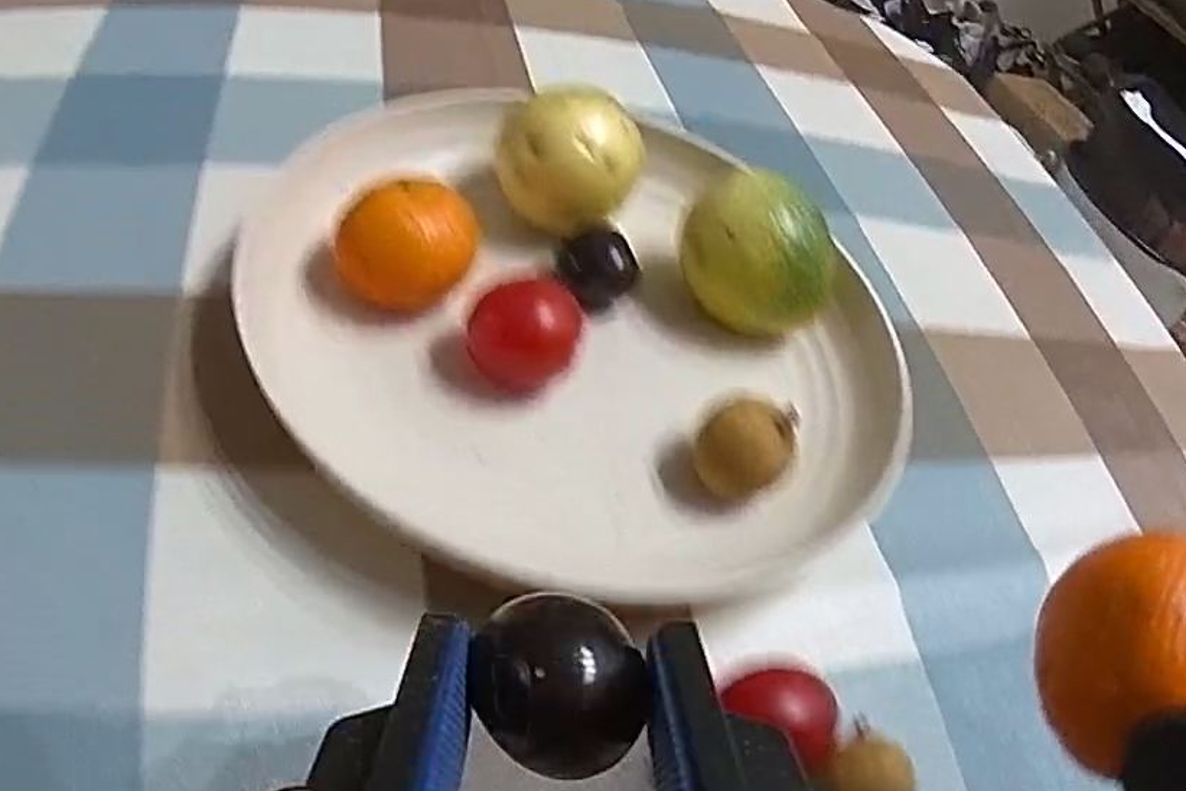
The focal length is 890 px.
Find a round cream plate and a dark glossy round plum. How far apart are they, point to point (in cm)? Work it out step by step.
Round cream plate: at (814, 529), depth ≈ 22.5 cm
Dark glossy round plum: at (560, 687), depth ≈ 11.1 cm
Gap in the image plane ≈ 6.7 cm
Depth gap = 22.5 − 11.1 = 11.4 cm
Straight-line distance = √(gap in the image plane² + depth gap²) = √(6.7² + 11.4²) = 13.2 cm
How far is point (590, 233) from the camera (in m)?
0.27
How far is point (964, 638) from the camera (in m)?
0.23
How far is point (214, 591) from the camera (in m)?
0.19
